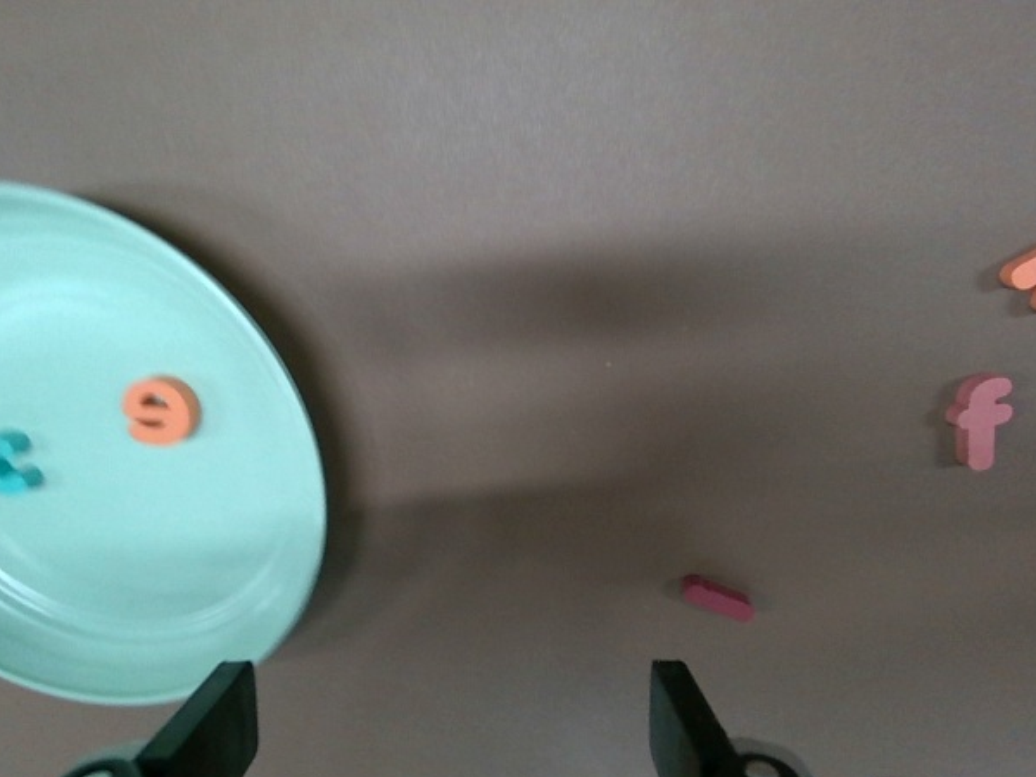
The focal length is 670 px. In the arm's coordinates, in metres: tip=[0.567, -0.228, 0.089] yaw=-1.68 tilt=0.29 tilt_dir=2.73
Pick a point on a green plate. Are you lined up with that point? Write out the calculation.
Green plate: pixel (102, 582)
Going straight down, the gripper lands at: (491, 498)
Error right in the picture ≈ -0.160 m
Error up in the picture ≈ -0.039 m
Picture right, in the arm's axes = (cos(yaw), sin(yaw)) = (cos(-1.68), sin(-1.68)) = (-0.109, -0.994)
Picture up, in the arm's axes = (-sin(yaw), cos(yaw)) = (0.994, -0.109)
Move = error right × picture right + error up × picture up = -0.160 × (-0.109, -0.994) + (-0.039) × (0.994, -0.109) = (-0.021, 0.163) m
Target = tip + move = (0.567, -0.228) + (-0.021, 0.163) = (0.546, -0.065) m
Length of the move = √((-0.021)² + 0.163²) = 0.164 m
Lined up (within 0.02 m)? 0.164 ≥ 0.02, so no
